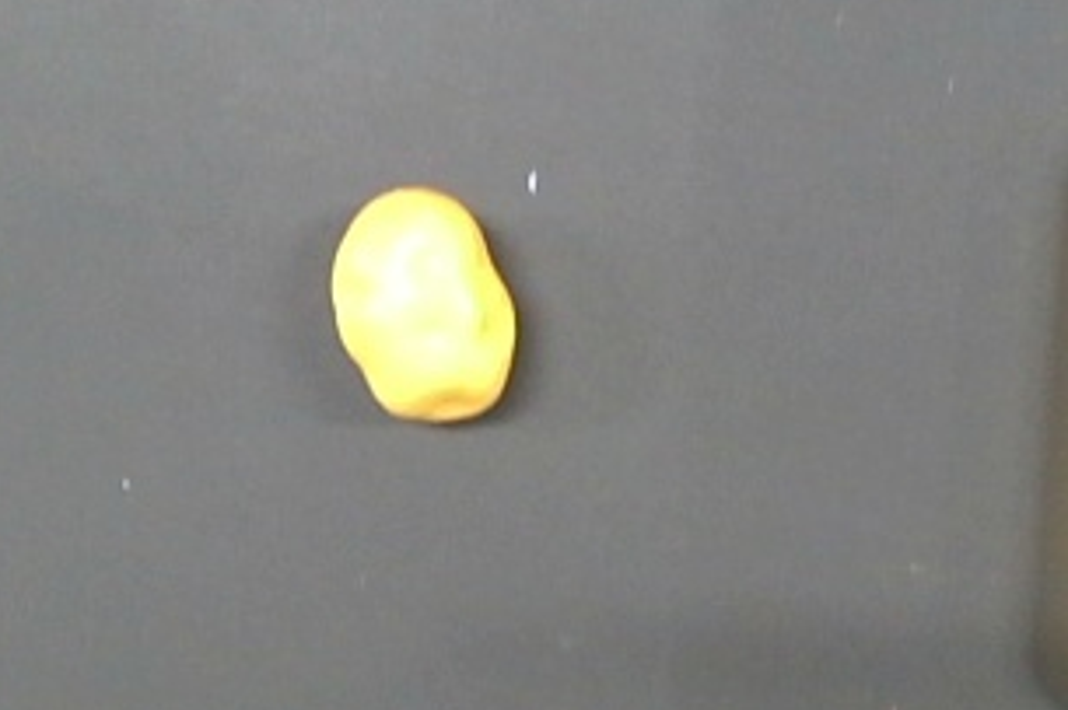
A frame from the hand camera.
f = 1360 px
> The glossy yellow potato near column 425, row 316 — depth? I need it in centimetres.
52.3 centimetres.
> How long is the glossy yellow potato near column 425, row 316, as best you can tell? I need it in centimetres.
9.4 centimetres.
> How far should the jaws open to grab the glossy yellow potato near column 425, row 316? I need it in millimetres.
67 millimetres.
